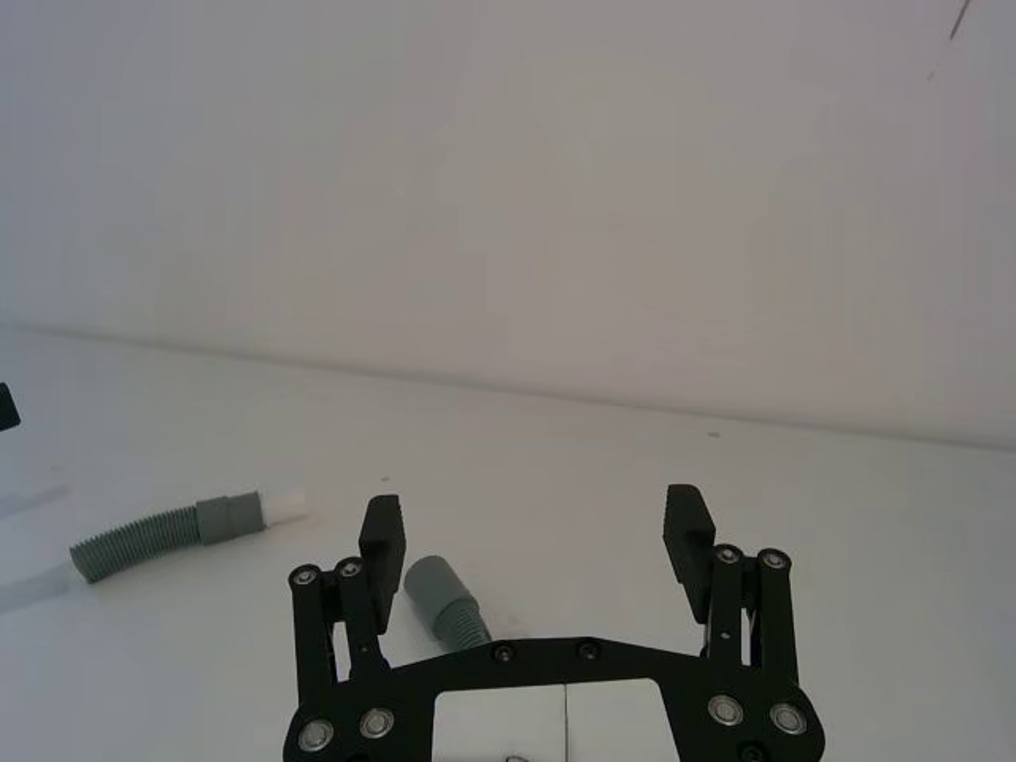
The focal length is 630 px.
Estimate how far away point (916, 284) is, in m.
0.492
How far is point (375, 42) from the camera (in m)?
0.479
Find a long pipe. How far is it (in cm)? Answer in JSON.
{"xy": [446, 600], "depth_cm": 31.7}
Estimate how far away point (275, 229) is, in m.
0.581
